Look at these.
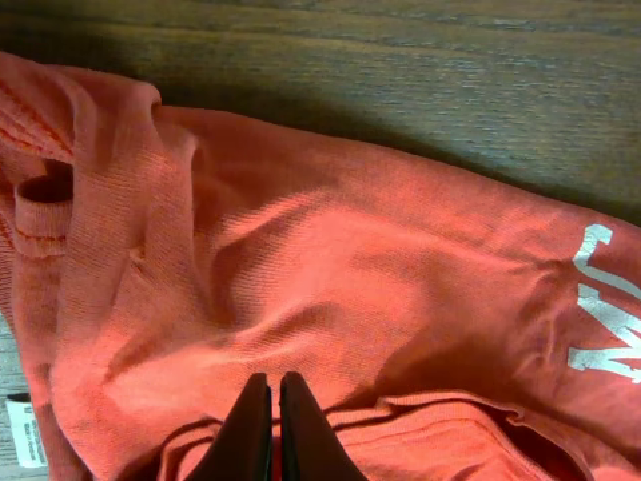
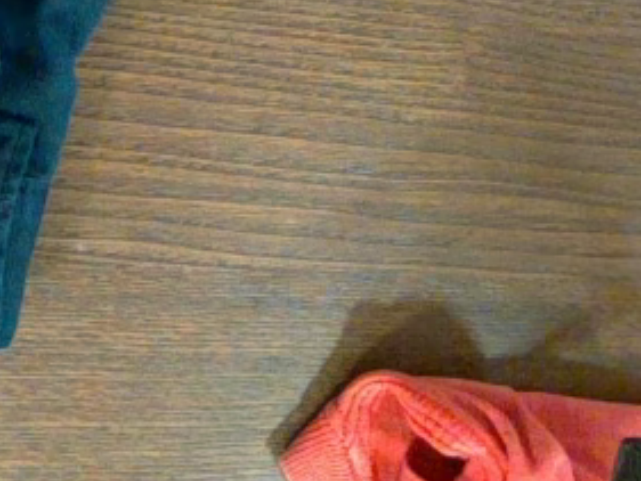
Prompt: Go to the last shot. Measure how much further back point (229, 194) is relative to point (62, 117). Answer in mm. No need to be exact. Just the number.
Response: 35

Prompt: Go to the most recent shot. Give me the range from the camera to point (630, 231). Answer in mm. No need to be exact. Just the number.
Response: 225

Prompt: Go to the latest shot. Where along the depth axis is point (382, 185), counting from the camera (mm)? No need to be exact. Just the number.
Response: 200

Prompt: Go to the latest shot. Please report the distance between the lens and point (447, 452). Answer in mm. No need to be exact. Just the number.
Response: 195

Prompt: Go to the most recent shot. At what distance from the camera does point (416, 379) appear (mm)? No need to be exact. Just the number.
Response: 203

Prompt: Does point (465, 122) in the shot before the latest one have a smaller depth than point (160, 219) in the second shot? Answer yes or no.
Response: yes

